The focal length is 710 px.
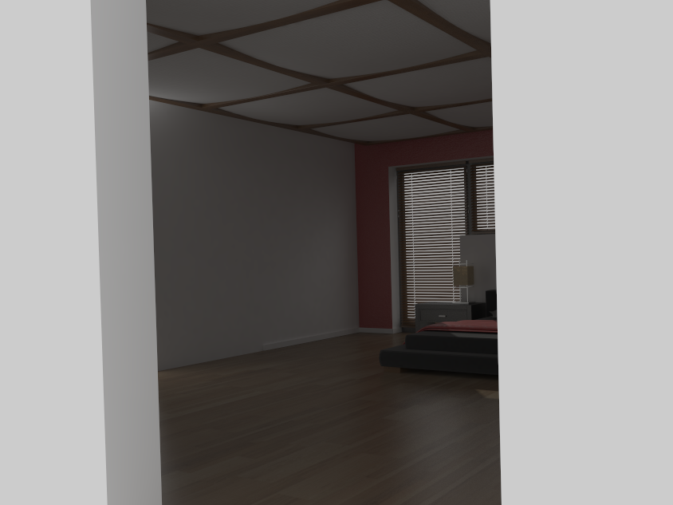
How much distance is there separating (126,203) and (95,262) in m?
0.20

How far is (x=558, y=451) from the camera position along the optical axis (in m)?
1.28

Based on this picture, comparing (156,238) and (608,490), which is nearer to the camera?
(608,490)

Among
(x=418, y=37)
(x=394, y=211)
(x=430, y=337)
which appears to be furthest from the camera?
(x=394, y=211)

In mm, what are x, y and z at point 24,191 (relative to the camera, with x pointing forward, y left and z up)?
(2244, 978, 192)

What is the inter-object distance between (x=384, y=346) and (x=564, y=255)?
6465 millimetres

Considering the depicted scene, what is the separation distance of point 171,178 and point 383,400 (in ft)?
10.2

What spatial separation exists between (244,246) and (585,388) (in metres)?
6.32

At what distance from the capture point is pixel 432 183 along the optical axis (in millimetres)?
8746

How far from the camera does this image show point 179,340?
21.8ft

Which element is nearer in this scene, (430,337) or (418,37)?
(418,37)

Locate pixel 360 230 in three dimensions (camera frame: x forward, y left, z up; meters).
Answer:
(9.14, -0.32, 0.28)

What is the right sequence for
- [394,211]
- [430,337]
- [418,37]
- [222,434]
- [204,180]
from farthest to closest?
1. [394,211]
2. [204,180]
3. [430,337]
4. [418,37]
5. [222,434]

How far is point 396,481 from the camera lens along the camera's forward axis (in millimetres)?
3092

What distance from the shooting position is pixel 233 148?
24.0 feet

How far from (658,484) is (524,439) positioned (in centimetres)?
24

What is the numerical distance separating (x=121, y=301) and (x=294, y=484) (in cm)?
140

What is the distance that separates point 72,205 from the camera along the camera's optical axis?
6.90 ft

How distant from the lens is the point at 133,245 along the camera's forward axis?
214 centimetres

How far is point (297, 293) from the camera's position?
8.13 meters

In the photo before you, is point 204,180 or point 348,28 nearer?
point 348,28

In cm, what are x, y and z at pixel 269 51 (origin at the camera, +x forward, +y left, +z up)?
(469, 44, 132)

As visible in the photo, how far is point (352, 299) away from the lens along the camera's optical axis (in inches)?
357
